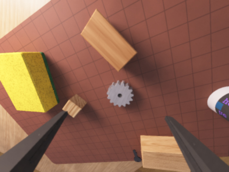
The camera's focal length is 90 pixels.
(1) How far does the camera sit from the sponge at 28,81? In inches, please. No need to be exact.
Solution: I'd say 6 inches.
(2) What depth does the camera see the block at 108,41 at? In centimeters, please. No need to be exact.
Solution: The depth is 11 centimeters.
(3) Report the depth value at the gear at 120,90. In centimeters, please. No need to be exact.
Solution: Its depth is about 16 centimeters.
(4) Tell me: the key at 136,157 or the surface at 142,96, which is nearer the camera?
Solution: I'd say the surface at 142,96.
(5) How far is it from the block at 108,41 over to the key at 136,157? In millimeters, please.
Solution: Close to 291 millimeters.
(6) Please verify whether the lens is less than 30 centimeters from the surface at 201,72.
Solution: yep
